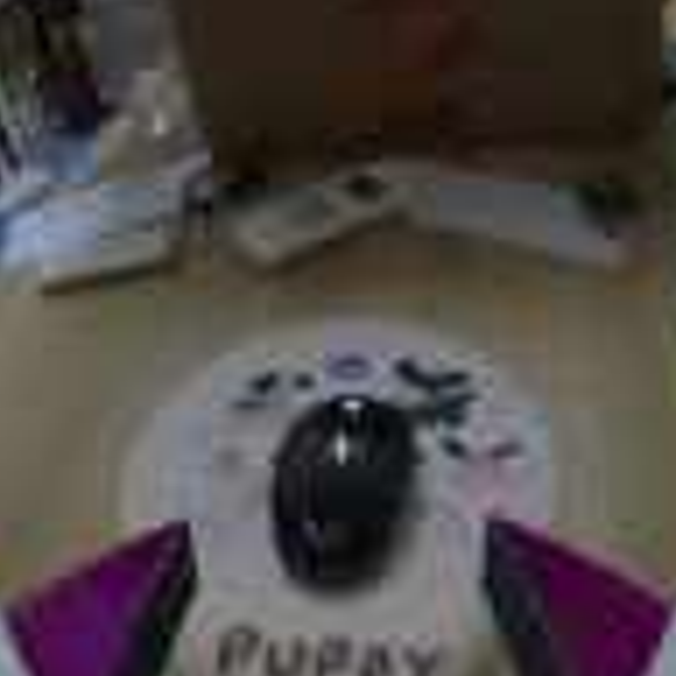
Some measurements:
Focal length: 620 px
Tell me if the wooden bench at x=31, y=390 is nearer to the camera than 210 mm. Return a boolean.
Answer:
False
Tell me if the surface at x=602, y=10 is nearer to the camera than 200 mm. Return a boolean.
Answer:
False
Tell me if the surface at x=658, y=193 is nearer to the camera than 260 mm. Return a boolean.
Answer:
False
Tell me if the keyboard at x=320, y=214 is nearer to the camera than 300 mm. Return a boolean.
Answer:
False
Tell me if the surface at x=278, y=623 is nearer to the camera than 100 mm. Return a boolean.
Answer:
False
